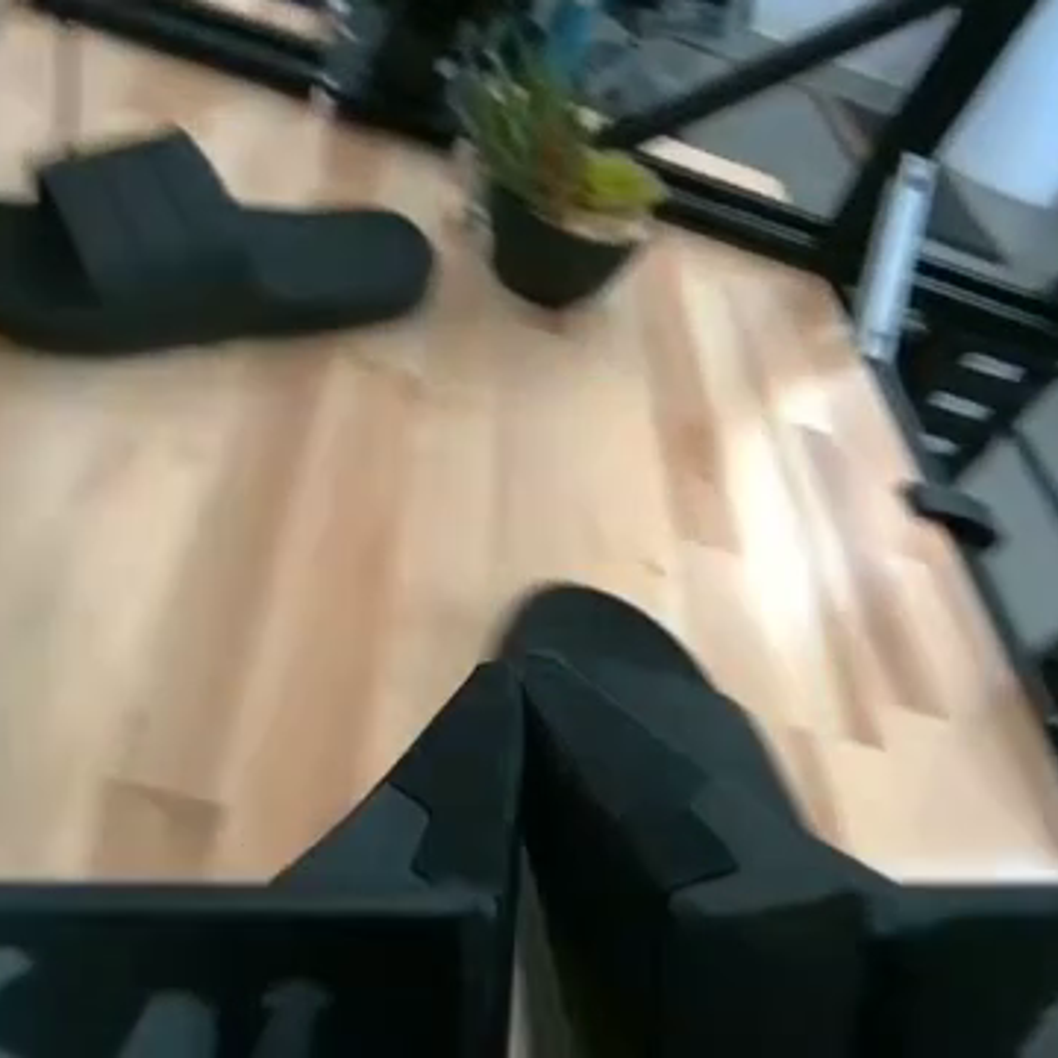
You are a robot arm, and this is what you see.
**In a selfie-style mirrored version of this photo, is the strap at x=142, y=204 on the left side?**
no

**Does the black slide at x=127, y=265 come before or after the image centre in a left-to-right scan?**
before

